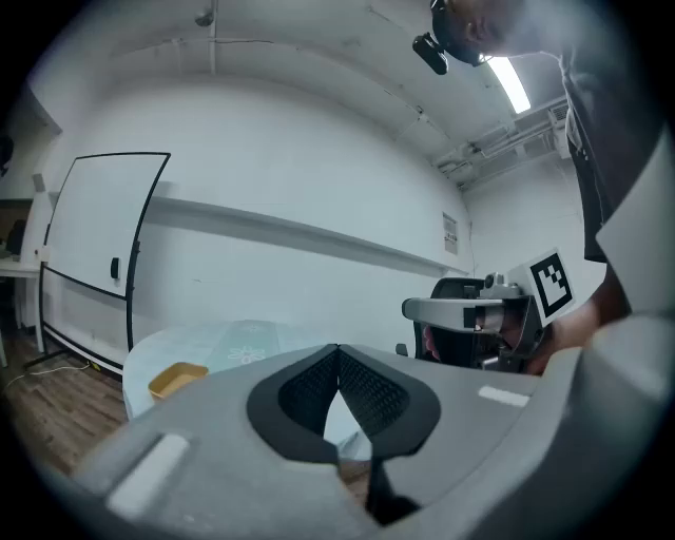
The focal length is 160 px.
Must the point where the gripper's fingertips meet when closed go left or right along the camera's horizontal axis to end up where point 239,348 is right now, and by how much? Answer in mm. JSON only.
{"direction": "left", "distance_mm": 428}

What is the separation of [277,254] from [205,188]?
0.706 meters

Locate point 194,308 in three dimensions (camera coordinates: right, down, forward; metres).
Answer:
(-0.991, 0.293, 0.867)

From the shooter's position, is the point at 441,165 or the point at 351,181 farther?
the point at 441,165

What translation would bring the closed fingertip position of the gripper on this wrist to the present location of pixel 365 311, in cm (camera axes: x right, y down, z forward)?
(25.0, 36.1, 130.1)

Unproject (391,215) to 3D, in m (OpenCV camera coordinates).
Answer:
(0.535, -0.500, 1.473)

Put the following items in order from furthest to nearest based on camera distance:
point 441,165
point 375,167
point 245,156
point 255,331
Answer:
point 441,165 → point 375,167 → point 245,156 → point 255,331

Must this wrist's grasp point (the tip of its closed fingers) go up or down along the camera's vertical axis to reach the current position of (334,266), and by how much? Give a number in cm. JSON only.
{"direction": "up", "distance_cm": 5.6}

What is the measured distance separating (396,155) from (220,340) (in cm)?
237.0

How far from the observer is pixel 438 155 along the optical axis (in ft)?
6.181

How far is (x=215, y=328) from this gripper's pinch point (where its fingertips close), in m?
0.975

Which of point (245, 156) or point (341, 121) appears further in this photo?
point (341, 121)

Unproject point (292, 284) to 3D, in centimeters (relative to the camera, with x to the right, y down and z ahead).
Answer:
(-33.8, 13.4, 117.4)

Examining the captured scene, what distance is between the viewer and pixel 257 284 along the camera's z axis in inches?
42.14

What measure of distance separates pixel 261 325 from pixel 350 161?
1.573 m

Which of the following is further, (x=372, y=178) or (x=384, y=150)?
(x=384, y=150)

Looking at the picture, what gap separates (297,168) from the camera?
1118 millimetres

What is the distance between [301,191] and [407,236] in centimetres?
110.8

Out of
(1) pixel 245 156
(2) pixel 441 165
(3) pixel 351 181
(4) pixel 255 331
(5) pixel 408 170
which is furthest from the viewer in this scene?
(2) pixel 441 165

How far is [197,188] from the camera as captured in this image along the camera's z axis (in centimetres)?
80.3

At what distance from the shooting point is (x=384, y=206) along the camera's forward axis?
1444 millimetres

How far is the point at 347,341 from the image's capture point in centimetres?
131.6

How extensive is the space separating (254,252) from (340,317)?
0.855 m

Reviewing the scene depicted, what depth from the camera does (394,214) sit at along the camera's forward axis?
4.897 feet

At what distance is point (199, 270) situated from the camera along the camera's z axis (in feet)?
2.974

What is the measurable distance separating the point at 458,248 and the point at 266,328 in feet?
8.406

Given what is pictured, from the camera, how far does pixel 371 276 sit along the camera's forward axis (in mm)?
1471
